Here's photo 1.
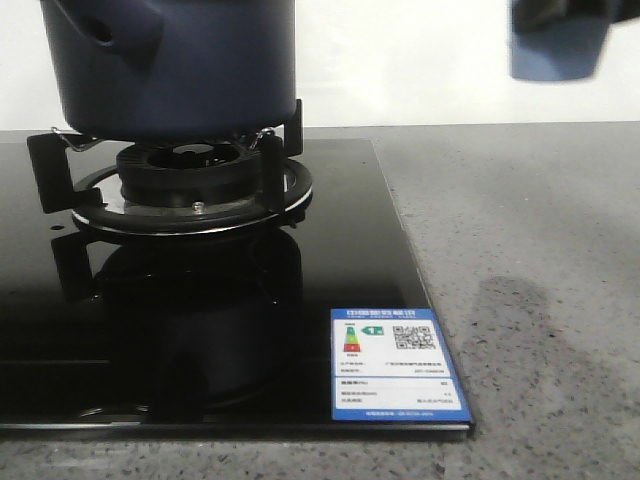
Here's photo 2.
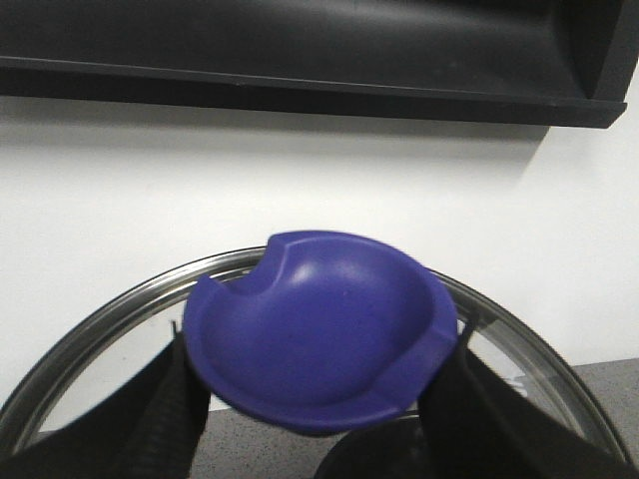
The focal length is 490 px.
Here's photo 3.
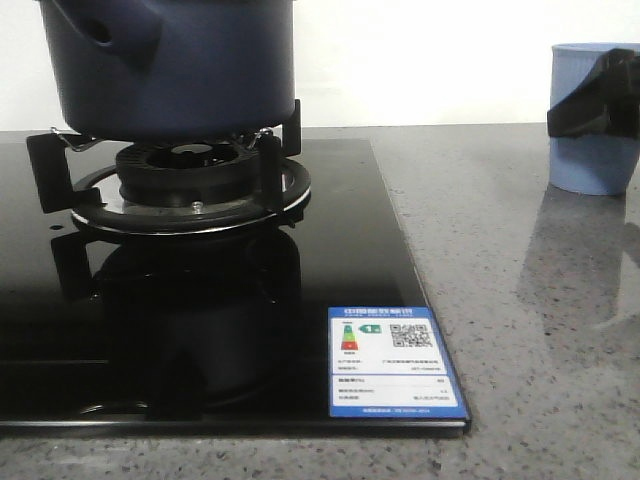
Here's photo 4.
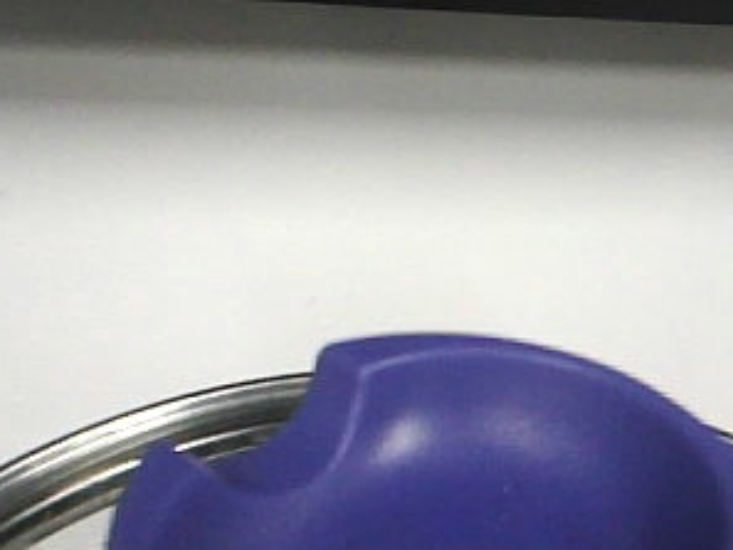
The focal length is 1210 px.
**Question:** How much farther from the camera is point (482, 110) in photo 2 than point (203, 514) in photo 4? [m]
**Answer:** 0.267 meters

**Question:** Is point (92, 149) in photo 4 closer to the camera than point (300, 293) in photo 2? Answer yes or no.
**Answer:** No

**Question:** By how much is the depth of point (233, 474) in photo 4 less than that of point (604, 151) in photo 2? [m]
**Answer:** 0.390 meters

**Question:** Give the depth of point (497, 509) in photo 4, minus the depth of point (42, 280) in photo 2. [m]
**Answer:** -0.267 meters

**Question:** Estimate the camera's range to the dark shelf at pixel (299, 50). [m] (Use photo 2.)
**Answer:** 0.346 meters

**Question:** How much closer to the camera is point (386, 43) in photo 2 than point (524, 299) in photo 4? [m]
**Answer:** 0.090 meters

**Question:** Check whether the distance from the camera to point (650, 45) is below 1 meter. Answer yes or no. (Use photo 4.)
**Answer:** Yes

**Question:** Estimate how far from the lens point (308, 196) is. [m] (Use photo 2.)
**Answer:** 0.437 meters

